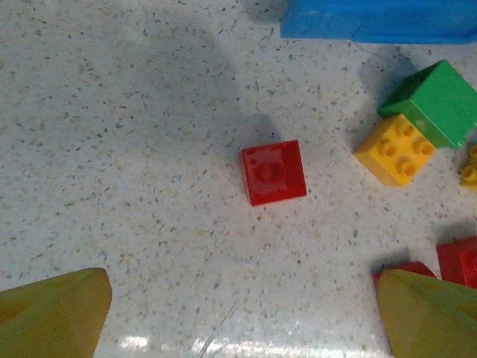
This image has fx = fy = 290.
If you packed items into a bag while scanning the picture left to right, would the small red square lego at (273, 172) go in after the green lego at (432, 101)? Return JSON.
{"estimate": "no"}
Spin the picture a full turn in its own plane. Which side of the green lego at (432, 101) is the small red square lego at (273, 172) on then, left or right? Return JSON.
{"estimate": "left"}
